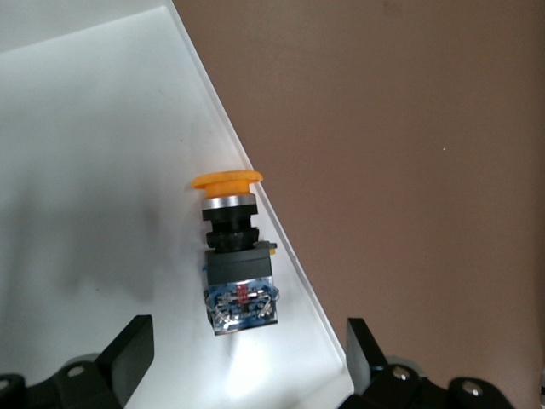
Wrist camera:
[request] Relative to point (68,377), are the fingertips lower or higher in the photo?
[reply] In the photo, the fingertips appear higher than point (68,377).
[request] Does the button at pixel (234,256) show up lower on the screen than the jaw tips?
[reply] No.
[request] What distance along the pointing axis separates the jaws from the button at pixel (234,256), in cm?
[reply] Roughly 2 cm.
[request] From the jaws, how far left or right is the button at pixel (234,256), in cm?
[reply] Maybe 1 cm to the left.
